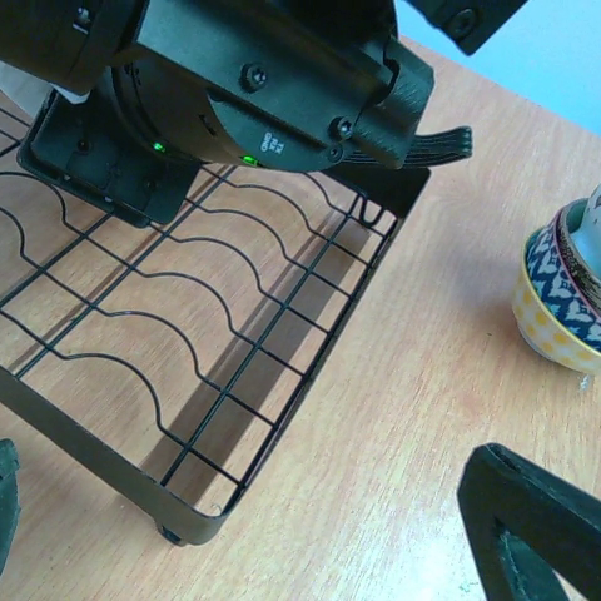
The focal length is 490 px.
Where should a highlight box go to cover the rack at (163,351), right or left?
1: right
2: left
=> 2
Looking at this photo directly, which side of the picture is the patterned bowl at (542,331) on, left or right?
1: right
2: left
=> 1
